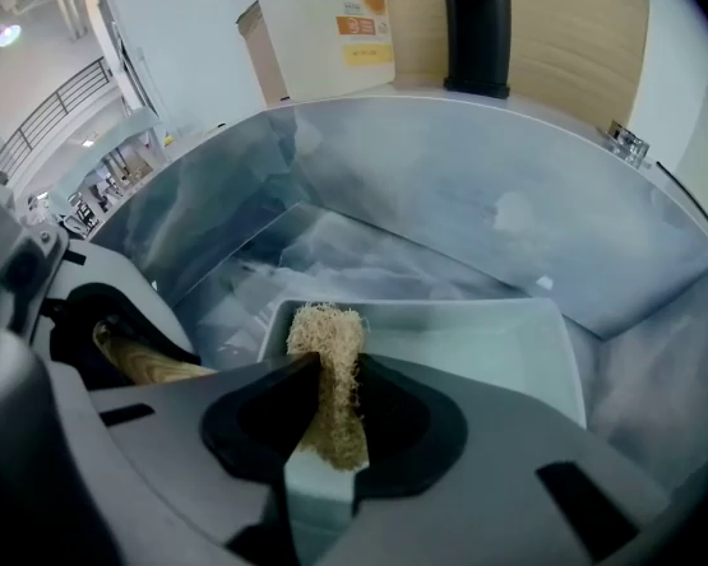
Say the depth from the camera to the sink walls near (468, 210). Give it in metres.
0.13
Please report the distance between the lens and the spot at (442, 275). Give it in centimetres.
17
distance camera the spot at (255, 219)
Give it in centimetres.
22
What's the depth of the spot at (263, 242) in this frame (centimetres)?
22
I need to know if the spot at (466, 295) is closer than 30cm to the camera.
Yes
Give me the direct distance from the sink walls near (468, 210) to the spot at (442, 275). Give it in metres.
0.06
